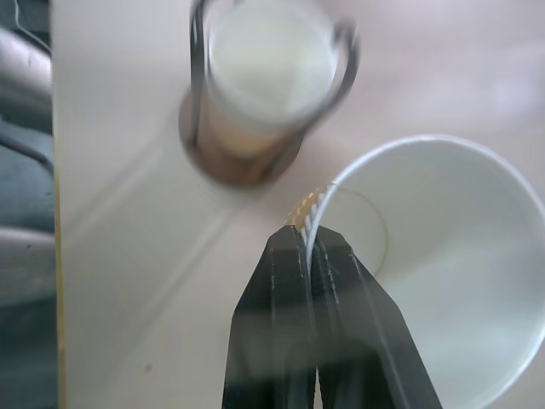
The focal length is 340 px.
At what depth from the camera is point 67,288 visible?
0.241 meters

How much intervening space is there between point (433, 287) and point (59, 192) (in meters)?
0.253

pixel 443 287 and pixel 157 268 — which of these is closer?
pixel 443 287

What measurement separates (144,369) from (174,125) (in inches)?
7.43

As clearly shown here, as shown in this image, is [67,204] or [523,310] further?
[67,204]

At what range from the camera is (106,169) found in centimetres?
25.7

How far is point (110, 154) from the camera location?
259 mm

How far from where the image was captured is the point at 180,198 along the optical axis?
269 mm

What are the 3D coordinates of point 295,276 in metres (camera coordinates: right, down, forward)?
(0.005, 0.014, 0.066)

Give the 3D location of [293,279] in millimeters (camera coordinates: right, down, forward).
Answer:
(5, 15, 66)

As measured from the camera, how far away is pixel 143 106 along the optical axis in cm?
27.1

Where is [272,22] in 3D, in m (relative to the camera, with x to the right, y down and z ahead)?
(0.002, -0.100, 0.184)

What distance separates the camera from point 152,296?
0.832ft

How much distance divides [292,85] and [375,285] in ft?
0.475

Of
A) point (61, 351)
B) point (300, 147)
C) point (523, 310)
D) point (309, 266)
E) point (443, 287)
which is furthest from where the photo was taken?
point (300, 147)

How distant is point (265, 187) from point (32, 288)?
1.027 ft

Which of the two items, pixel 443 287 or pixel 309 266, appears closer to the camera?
pixel 309 266

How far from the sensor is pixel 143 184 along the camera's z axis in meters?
0.263

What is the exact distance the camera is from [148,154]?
267 millimetres

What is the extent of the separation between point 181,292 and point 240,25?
19.1cm

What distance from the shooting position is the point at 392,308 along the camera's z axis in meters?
0.063

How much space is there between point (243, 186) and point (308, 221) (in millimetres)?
206

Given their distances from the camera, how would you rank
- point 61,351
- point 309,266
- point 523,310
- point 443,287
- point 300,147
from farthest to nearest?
1. point 300,147
2. point 61,351
3. point 443,287
4. point 523,310
5. point 309,266
